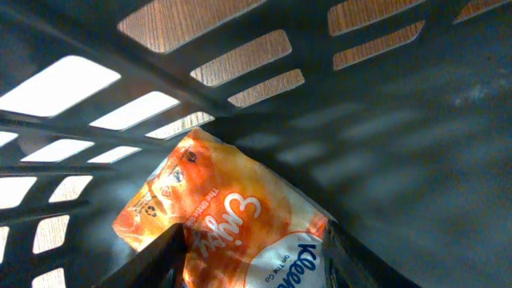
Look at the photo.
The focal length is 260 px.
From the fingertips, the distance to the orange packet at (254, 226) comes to 7 millimeters.
